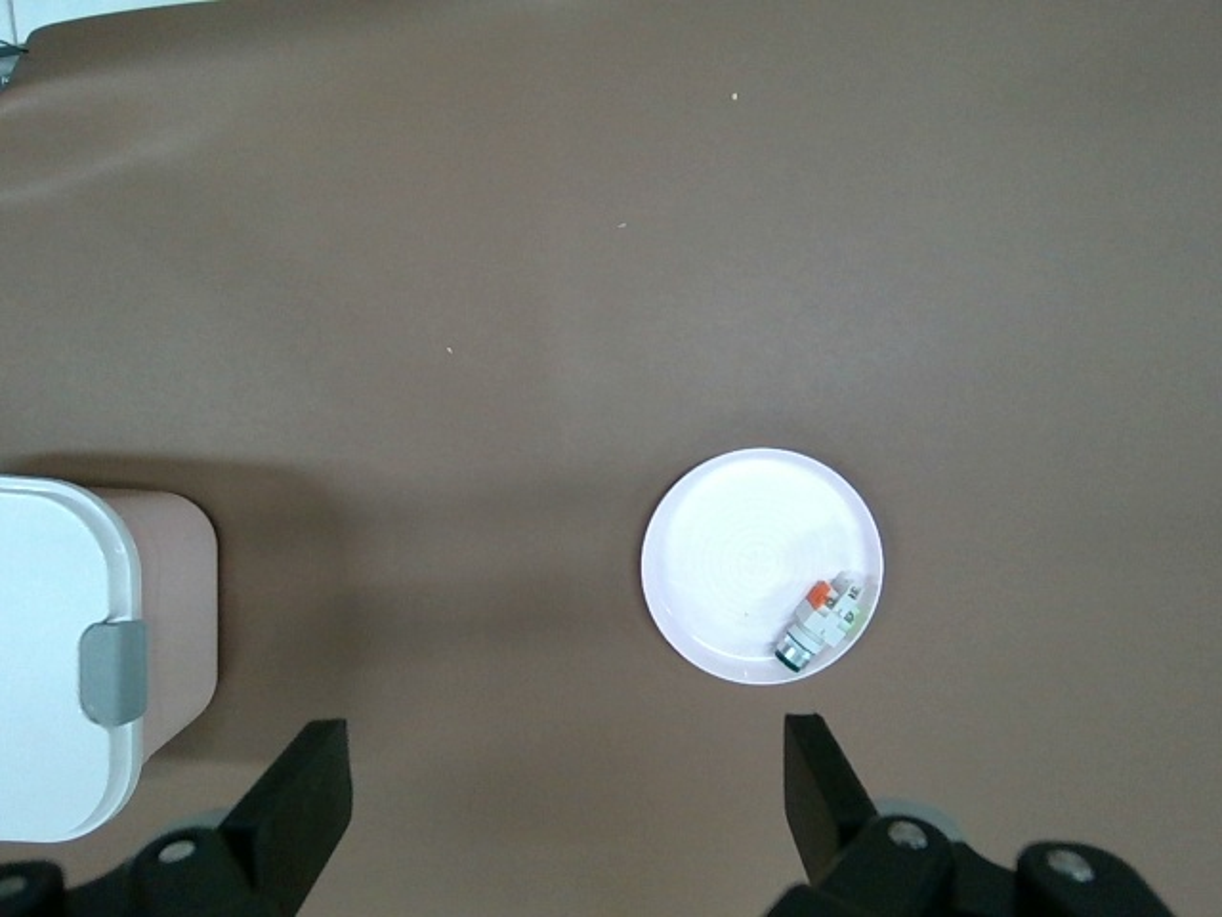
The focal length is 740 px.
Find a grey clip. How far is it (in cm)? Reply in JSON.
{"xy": [111, 671], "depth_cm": 46.2}
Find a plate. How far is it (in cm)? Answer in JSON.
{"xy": [734, 554], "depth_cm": 58.3}
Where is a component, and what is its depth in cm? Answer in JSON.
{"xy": [823, 618], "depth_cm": 55.1}
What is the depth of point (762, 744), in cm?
59.4
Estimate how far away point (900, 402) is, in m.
0.57
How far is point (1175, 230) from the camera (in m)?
0.55
